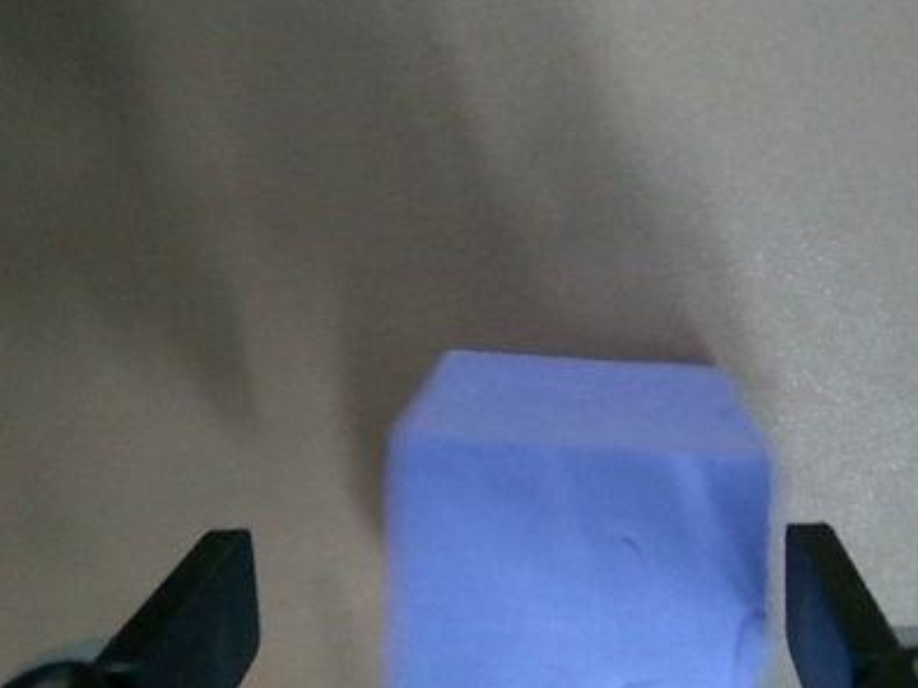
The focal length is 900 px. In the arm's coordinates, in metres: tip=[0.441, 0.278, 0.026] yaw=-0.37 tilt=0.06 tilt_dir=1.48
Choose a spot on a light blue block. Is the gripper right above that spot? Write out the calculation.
Light blue block: pixel (579, 503)
Spot straight below the gripper: (522, 538)
Offset right in the image: about 0.011 m
Offset up in the image: about 0.017 m
Image right, in the arm's axes = (cos(yaw), sin(yaw)) = (cos(-0.37), sin(-0.37)) = (0.932, -0.362)
Image up, in the arm's axes = (-sin(yaw), cos(yaw)) = (0.362, 0.932)
Move = offset right * image right + offset up * image up = 0.011 * (0.932, -0.362) + 0.017 * (0.362, 0.932) = (0.016, 0.012) m
Goal = tip + move = (0.441, 0.278) + (0.016, 0.012) = (0.457, 0.290) m
Distance to move = sqrt(0.016^2 + 0.012^2) = 0.02000 m
Lined up (within 0.02 m)? 0.02000 >= 0.02, so no
